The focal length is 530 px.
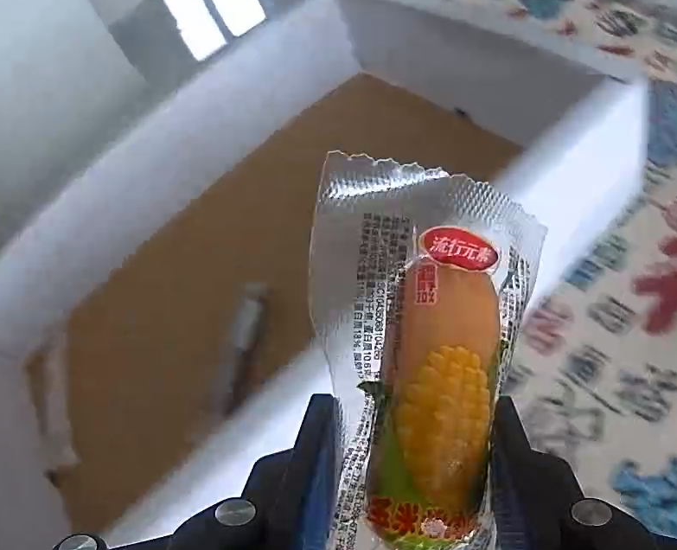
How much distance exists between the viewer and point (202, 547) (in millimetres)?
69

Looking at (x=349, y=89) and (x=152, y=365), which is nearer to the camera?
(x=152, y=365)

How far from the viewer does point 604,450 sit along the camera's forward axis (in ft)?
0.79

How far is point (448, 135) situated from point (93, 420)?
1.176ft

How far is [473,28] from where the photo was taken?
0.32 meters

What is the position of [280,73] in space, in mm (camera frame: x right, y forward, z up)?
(-55, 454, 179)

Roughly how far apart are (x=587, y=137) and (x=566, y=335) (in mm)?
114

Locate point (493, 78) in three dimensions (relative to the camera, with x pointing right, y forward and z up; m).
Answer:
(0.103, 0.337, 0.135)

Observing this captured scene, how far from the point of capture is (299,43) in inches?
17.56

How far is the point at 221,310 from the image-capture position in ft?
1.28

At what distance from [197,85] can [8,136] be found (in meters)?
1.65

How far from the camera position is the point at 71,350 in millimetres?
432

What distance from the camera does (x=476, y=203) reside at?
0.13 meters

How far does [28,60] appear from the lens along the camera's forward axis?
153.2 centimetres

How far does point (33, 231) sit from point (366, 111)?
30.8 centimetres

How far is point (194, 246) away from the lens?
0.44 metres

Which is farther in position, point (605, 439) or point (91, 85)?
point (91, 85)

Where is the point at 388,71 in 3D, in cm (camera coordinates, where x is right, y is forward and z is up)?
(4.2, 45.7, 18.4)

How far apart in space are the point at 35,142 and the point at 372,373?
2.01 meters

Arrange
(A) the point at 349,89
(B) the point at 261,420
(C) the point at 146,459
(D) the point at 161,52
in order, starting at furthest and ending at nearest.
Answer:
(D) the point at 161,52, (A) the point at 349,89, (C) the point at 146,459, (B) the point at 261,420

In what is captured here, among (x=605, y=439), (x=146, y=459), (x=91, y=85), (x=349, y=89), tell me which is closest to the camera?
(x=605, y=439)

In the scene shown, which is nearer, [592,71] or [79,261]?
[592,71]

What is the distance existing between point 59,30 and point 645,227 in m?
1.92
